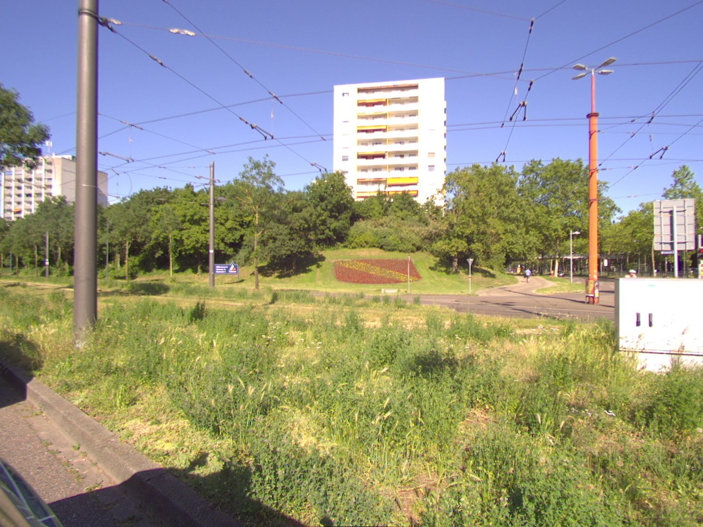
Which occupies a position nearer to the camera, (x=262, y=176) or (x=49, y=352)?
(x=49, y=352)

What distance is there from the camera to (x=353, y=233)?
179 ft

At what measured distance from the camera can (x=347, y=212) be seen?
175 ft

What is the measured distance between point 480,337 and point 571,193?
248 feet

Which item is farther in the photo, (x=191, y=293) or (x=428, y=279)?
(x=428, y=279)

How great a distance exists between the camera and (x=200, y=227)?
53.5 meters

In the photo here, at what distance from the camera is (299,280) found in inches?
1796

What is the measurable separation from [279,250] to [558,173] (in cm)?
5442

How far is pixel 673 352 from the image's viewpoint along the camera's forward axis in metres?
6.29

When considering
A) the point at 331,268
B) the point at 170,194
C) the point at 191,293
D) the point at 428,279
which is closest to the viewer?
the point at 191,293

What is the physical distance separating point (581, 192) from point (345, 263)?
45079mm

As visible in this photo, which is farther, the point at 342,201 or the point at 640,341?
the point at 342,201

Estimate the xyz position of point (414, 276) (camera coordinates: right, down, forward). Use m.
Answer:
(6.64, 1.33, 45.66)

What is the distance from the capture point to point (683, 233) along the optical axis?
28.6m

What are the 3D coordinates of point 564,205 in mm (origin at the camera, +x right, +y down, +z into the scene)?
(34043, -8946, 69276)

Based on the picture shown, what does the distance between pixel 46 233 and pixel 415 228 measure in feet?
145

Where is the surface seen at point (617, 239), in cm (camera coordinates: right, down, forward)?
(4599, -400, 7503)

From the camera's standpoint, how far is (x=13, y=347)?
762cm

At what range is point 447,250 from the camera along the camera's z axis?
145 feet

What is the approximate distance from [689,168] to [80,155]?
66.0 meters

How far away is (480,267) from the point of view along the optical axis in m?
56.0

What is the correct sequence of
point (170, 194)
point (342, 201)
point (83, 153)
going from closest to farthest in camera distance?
point (83, 153) → point (342, 201) → point (170, 194)

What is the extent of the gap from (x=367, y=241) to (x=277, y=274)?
12.0 metres
